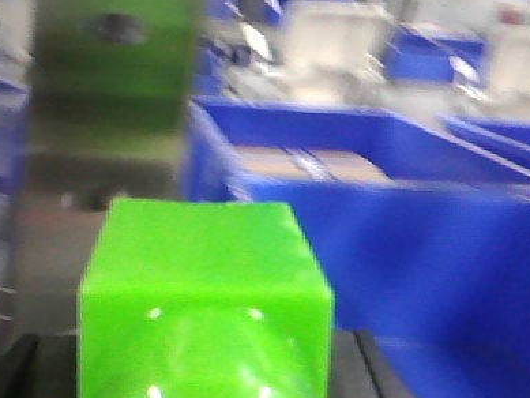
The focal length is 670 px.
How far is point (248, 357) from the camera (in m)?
0.082
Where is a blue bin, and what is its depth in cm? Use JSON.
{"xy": [499, 340], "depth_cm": 65.0}
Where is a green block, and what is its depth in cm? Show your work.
Position in the image: (206, 299)
Opposite edges: (78, 370), (329, 370)
Size in pixels = 329 - 78 = 251 px
Physical size ≈ 3.3 cm
Depth = focal length * physical size / size in pixels = 670 * 3.3 / 251 = 8.8 cm
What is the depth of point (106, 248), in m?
0.100
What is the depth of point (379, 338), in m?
0.651
